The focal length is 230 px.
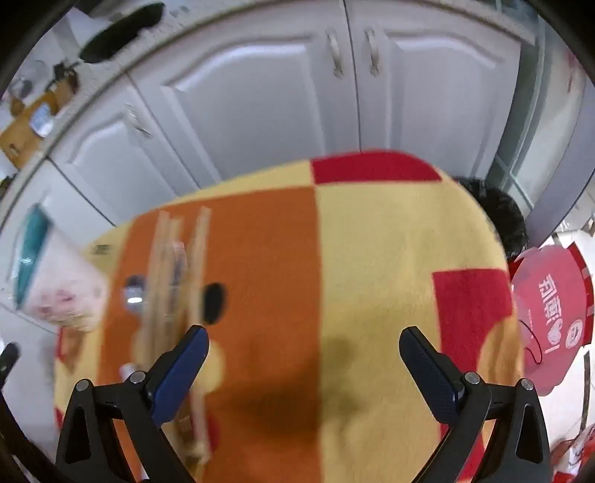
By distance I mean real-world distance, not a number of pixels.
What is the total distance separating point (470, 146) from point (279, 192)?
0.611 metres

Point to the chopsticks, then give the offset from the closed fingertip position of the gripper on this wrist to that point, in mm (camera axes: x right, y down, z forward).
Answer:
[164,268], offset (-135, -32, 69)

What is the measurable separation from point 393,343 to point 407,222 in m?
0.098

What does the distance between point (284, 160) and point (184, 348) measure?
534mm

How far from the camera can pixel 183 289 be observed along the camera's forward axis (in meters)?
0.182

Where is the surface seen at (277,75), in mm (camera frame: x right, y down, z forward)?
(-43, -367, 335)

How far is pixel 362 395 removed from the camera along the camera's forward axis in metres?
0.119

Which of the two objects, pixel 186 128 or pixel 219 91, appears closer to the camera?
pixel 219 91

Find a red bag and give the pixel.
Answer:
(550, 327)

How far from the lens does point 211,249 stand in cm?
19.7

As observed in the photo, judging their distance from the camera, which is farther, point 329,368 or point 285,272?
point 285,272

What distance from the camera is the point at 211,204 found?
0.748 ft

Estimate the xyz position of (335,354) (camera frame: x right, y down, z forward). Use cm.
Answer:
(2.2, 5.7, 13.6)

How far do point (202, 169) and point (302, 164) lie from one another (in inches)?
16.64

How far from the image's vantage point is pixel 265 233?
193 mm

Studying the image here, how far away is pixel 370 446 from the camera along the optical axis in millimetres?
101

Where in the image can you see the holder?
(60, 286)

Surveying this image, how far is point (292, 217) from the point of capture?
0.196 m

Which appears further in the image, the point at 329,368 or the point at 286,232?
the point at 286,232

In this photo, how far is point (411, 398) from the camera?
0.110 m

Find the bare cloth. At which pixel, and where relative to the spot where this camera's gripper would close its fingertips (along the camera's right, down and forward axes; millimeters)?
(372, 242), offset (54, -53, 40)
